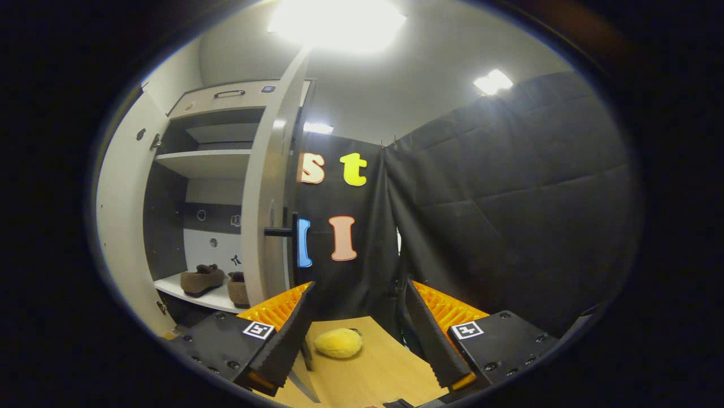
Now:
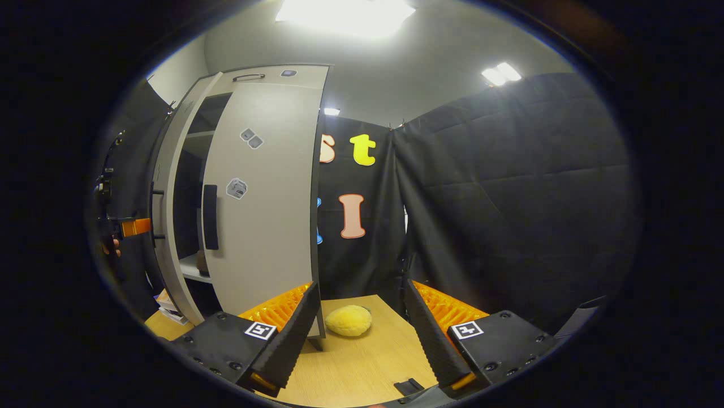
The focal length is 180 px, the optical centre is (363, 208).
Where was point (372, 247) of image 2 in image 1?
[364, 270]
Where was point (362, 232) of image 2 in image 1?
[353, 254]
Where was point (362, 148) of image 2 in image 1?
[352, 168]
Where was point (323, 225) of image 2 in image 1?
[312, 247]
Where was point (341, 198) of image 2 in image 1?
[332, 220]
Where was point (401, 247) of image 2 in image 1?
[394, 269]
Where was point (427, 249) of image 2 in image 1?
[421, 270]
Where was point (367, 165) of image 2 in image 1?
[358, 185]
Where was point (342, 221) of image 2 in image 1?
[332, 243]
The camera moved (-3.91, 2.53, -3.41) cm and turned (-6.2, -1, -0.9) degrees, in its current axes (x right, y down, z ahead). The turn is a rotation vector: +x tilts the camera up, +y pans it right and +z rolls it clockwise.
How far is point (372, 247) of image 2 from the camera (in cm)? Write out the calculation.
Same point in image 1: (364, 270)
Lens distortion: too large to triangulate
Depth by eye ≈ 122.6 cm
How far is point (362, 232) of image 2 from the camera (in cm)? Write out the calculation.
Same point in image 1: (353, 254)
Lens distortion: too large to triangulate
Depth by eye ≈ 120.2 cm
